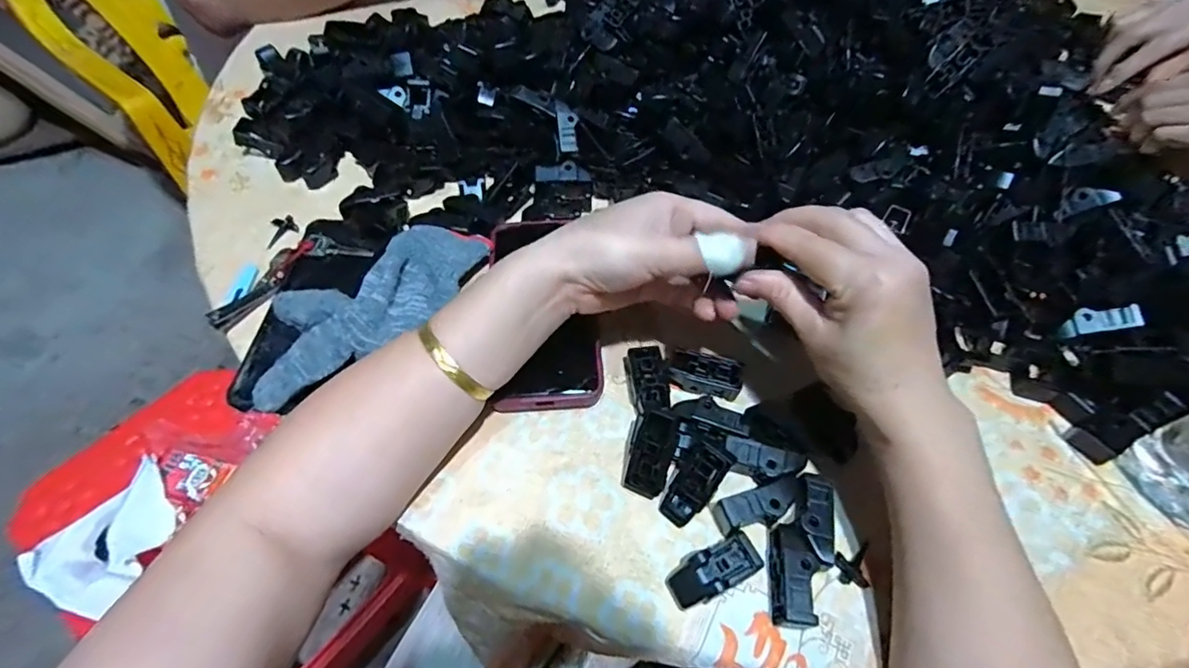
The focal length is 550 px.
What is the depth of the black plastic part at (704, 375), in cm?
35.8
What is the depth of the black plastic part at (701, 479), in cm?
31.4
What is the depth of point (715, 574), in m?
0.284
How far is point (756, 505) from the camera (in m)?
0.300
